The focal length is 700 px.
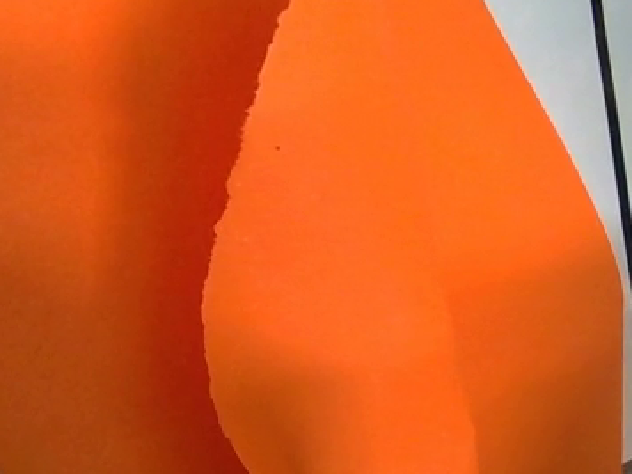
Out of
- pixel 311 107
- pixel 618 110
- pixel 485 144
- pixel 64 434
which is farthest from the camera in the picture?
pixel 618 110

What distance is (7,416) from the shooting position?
76mm

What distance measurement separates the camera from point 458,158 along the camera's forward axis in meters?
0.116

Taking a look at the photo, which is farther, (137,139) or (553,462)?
(553,462)

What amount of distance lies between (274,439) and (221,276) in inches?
0.89

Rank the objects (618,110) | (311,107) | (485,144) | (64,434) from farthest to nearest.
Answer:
(618,110) → (485,144) → (311,107) → (64,434)

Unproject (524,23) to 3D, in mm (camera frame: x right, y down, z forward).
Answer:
(39, -39, 136)

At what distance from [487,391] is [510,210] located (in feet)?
0.101

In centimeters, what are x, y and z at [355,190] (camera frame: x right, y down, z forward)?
(0.6, -0.6, 10.1)

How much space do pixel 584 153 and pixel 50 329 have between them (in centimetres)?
10.8

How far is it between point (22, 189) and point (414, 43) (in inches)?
2.54

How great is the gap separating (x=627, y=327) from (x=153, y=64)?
0.108 metres

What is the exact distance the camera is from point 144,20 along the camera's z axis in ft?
0.297

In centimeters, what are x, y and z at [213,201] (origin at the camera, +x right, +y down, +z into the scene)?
(-1.3, -0.4, 9.2)

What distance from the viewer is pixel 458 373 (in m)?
0.111

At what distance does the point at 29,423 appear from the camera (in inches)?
3.02

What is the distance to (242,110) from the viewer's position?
0.312 ft

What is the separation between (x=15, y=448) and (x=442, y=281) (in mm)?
66

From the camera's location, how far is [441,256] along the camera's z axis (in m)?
0.110

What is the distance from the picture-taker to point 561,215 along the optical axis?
5.09 inches

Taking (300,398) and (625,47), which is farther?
(625,47)

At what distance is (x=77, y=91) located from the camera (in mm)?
85

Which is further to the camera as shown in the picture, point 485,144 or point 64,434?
point 485,144
